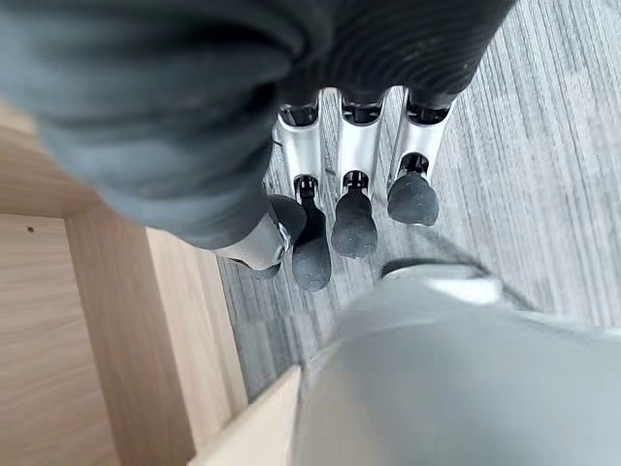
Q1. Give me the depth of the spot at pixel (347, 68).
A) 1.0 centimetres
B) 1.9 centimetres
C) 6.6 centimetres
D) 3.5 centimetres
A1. C) 6.6 centimetres

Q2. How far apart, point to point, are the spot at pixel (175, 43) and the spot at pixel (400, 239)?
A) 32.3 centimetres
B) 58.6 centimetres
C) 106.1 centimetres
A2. B) 58.6 centimetres

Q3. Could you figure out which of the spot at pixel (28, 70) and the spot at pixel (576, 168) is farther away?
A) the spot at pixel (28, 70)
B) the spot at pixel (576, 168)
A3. B) the spot at pixel (576, 168)

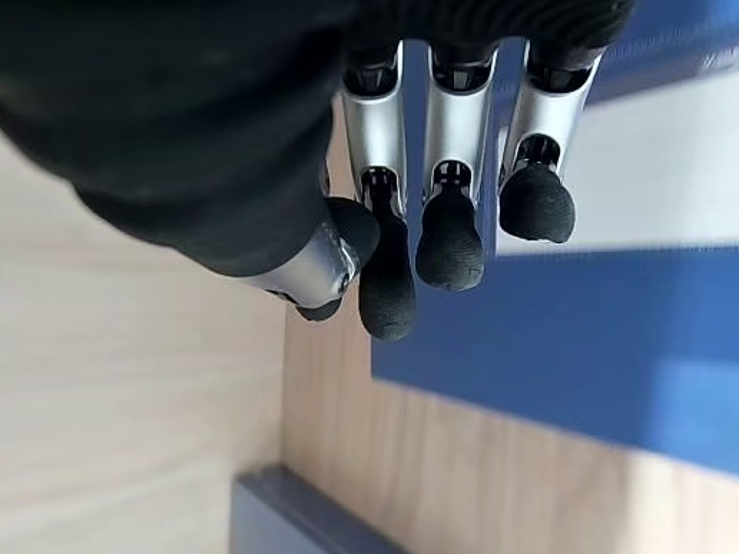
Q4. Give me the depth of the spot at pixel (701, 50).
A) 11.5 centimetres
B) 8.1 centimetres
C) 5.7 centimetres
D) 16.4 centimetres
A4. D) 16.4 centimetres

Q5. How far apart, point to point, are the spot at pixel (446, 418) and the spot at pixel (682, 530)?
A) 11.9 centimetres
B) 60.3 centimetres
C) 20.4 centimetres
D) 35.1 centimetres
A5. A) 11.9 centimetres

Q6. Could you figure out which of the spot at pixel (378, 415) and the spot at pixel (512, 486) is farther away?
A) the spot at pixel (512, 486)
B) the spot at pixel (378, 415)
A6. B) the spot at pixel (378, 415)

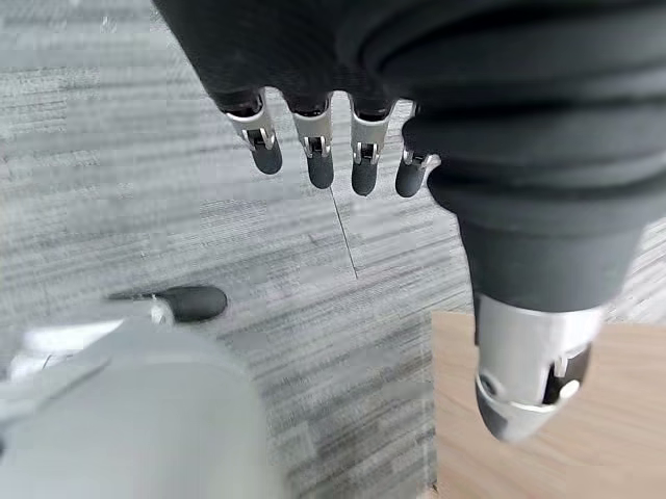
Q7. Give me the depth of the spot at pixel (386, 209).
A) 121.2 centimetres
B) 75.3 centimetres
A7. B) 75.3 centimetres

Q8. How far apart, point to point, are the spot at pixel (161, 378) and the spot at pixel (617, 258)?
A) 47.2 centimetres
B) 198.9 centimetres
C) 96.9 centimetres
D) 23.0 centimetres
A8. D) 23.0 centimetres

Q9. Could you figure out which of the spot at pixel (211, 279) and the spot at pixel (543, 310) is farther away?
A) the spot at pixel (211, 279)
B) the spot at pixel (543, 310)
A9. A) the spot at pixel (211, 279)

